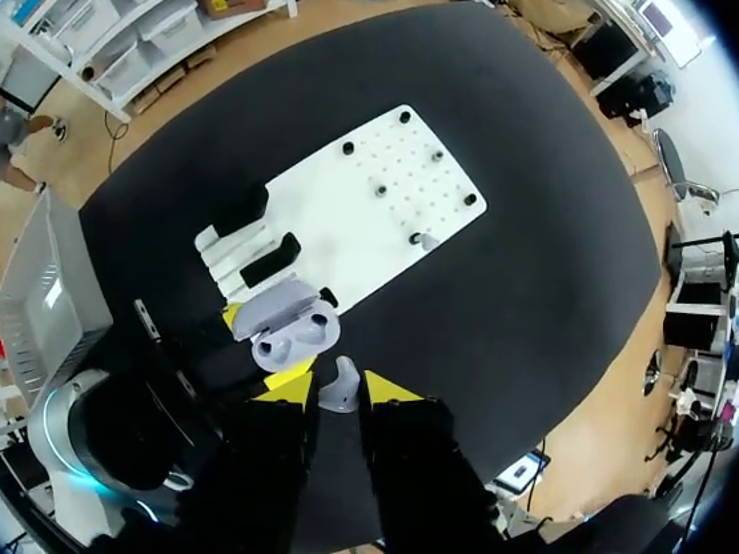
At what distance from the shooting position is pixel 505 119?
310 millimetres

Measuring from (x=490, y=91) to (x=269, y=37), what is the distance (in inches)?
56.40

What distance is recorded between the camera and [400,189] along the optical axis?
288mm

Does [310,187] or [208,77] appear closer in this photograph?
[310,187]

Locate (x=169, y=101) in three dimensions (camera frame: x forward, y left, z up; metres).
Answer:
(0.981, 1.026, 0.927)

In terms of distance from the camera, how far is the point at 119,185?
0.263m

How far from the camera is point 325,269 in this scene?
0.279 metres

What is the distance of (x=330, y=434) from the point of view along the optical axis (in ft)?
0.913

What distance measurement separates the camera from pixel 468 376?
29.5cm

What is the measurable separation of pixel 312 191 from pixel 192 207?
146 millimetres

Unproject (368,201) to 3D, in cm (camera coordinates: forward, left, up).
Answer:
(28.4, 0.1, 7.8)

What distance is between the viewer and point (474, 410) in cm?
29.5

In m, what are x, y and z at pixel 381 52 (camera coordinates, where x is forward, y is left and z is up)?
(0.299, -0.023, 0.310)

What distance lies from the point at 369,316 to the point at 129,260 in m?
0.312

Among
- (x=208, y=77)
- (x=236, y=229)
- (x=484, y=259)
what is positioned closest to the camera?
(x=236, y=229)

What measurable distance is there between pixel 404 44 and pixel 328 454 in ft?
1.810

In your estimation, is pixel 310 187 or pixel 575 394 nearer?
pixel 310 187

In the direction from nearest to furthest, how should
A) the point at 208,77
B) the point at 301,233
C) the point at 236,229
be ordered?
the point at 236,229
the point at 301,233
the point at 208,77

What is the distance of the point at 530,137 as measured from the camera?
12.31 inches

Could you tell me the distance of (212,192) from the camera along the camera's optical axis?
0.277 m

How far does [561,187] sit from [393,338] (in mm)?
311

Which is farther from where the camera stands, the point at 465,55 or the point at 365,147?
the point at 465,55

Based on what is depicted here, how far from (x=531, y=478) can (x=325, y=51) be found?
1305 mm
